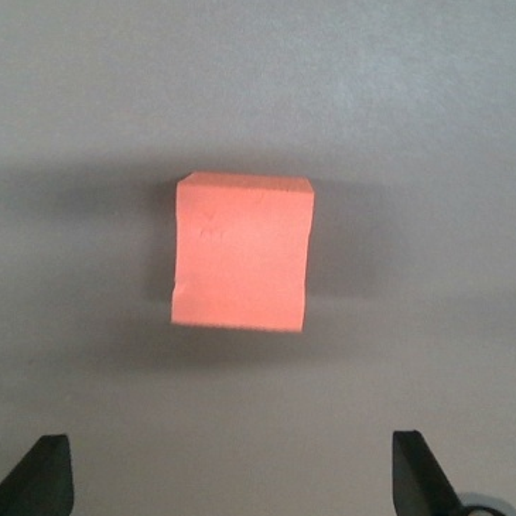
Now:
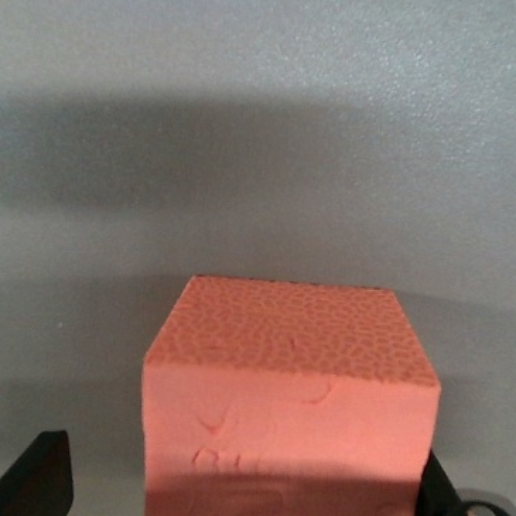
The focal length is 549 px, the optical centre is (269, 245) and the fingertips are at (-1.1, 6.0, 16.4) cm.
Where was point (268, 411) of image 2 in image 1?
[235, 208]
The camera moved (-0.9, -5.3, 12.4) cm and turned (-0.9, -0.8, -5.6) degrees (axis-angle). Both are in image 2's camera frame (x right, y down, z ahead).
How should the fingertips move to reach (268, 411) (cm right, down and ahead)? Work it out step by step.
In image 1: (235, 208)
Lens distortion: small
Corrected for the turn = (235, 208) rotated by (0.9, 0.8, 5.6) degrees = (247, 197)
Parallax in y = 197 - 411 = -214 px
Pixels from centre = 197 - 245 = -48 px
Depth = (focal length * move down - pixels from centre * move ahead) / parallax = (549 * (-5.3) - (-48) * 12.4) / (-214) = (-2909.7 - (-595.2)) / (-214) = -2314.5 / (-214) = 10.8 cm
Right of the camera = (x - centre x) * depth / focal length = (268 - 269) * 10.8 / 549 = 0.0 cm
Down from the camera = (y - centre y) * depth / focal length = (411 - 245) * 10.8 / 549 = 3.3 cm
Offset = (right, down, depth) - fingertips = (0.0, 3.3, 10.8) - (-1.1, 6.0, 16.4) = (1.1, -2.7, -5.6) cm
Between the fingers? no
